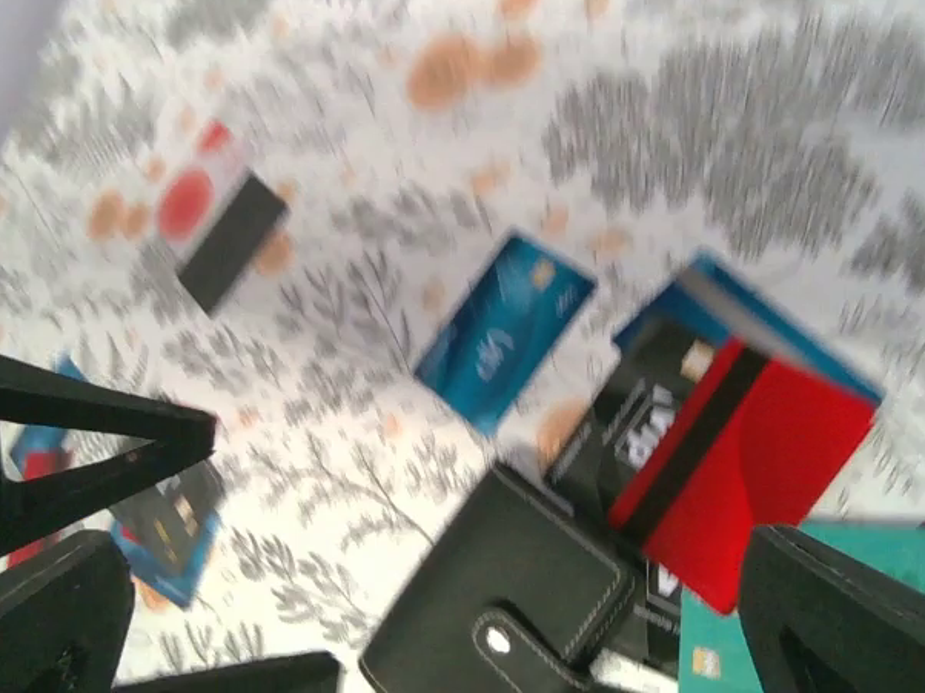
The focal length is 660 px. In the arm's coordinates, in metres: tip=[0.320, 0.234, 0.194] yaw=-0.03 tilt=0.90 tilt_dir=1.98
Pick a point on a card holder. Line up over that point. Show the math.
Card holder: at (503, 616)
Where the gripper would land: (675, 566)
Error right in the image ≈ -0.060 m
Error up in the image ≈ -0.018 m
Image right, in the arm's axes = (cos(yaw), sin(yaw)) = (cos(-0.03), sin(-0.03)) = (1.000, -0.030)
Image up, in the arm's axes = (-sin(yaw), cos(yaw)) = (0.030, 1.000)
Move = error right × image right + error up × image up = -0.060 × (1.000, -0.030) + (-0.018) × (0.030, 1.000) = (-0.061, -0.016) m
New position = tip + move = (0.320, 0.234) + (-0.061, -0.016) = (0.259, 0.218) m
Length of the move = √((-0.061)² + (-0.016)²) = 0.063 m
Already lined up (within 0.02 m)? 0.063 ≥ 0.02, so no
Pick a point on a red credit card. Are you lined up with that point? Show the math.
Red credit card: at (770, 427)
Where the gripper would land: (675, 566)
Error right in the image ≈ 0.039 m
Error up in the image ≈ 0.047 m
Image right, in the arm's axes = (cos(yaw), sin(yaw)) = (cos(-0.03), sin(-0.03)) = (1.000, -0.030)
Image up, in the arm's axes = (-sin(yaw), cos(yaw)) = (0.030, 1.000)
Move = error right × image right + error up × image up = 0.039 × (1.000, -0.030) + 0.047 × (0.030, 1.000) = (0.040, 0.046) m
New position = tip + move = (0.320, 0.234) + (0.040, 0.046) = (0.360, 0.280) m
Length of the move = √(0.040² + 0.046²) = 0.061 m
Lined up (within 0.02 m)? 0.061 ≥ 0.02, so no
